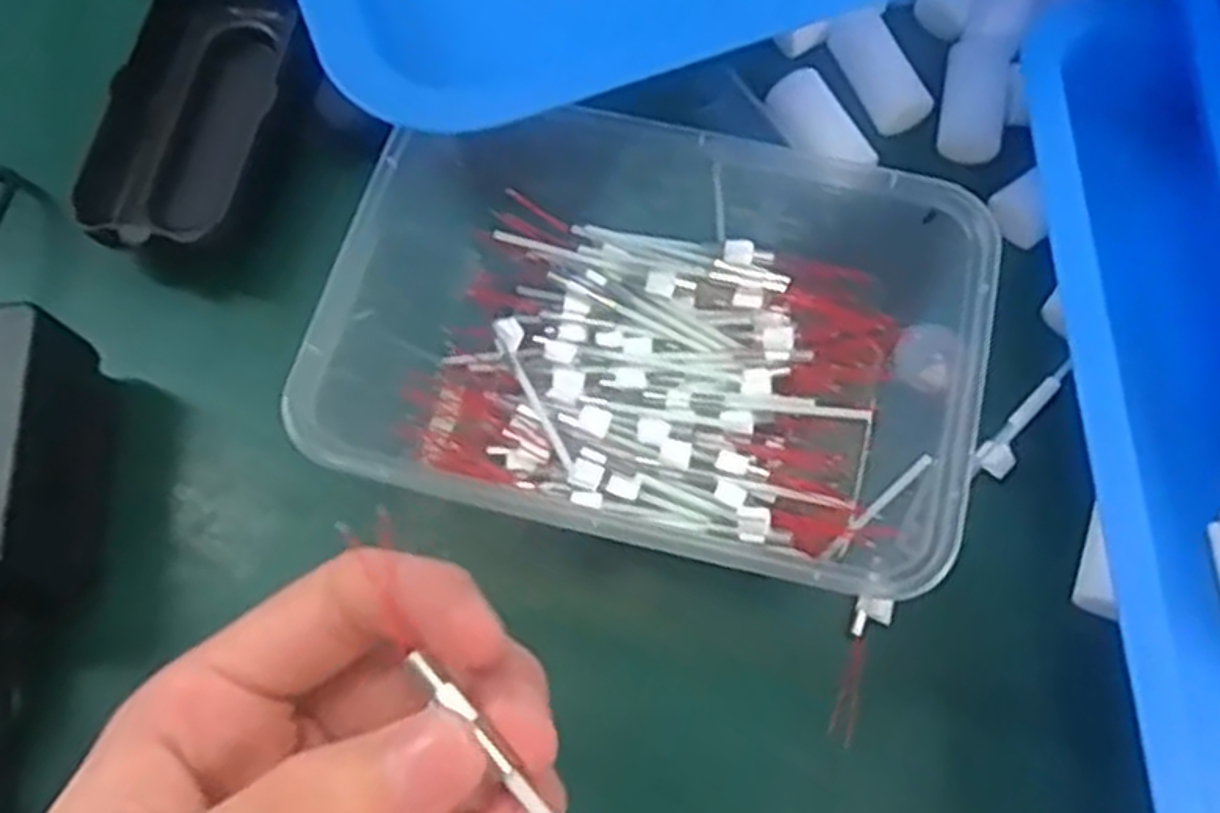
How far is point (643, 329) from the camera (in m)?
0.280
